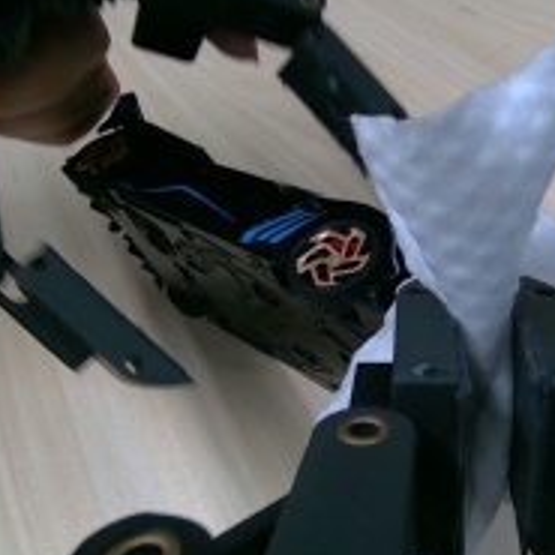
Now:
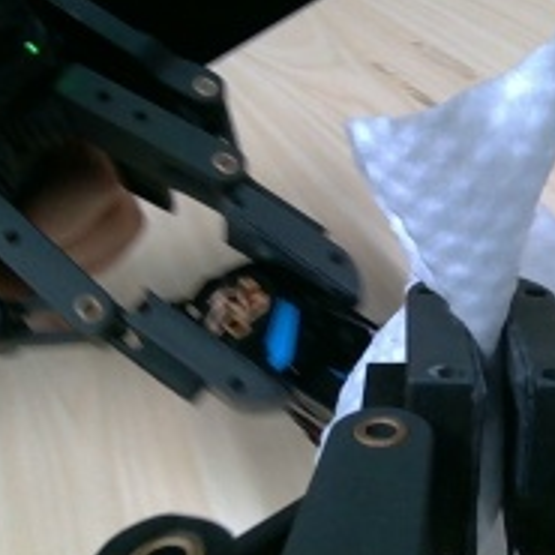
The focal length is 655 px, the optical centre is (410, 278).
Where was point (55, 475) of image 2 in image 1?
out of view
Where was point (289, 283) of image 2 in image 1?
moved
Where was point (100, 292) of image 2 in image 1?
moved
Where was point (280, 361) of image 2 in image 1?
moved
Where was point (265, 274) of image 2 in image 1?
moved
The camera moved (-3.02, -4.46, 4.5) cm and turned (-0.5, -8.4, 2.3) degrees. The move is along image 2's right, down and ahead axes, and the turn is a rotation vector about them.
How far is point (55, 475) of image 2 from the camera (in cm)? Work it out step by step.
Same point in image 1: out of view, so can't triangulate
Depth ≈ 23.4 cm
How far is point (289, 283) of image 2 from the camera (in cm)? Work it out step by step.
Same point in image 1: it moved, so can't triangulate
Depth ≈ 16.0 cm
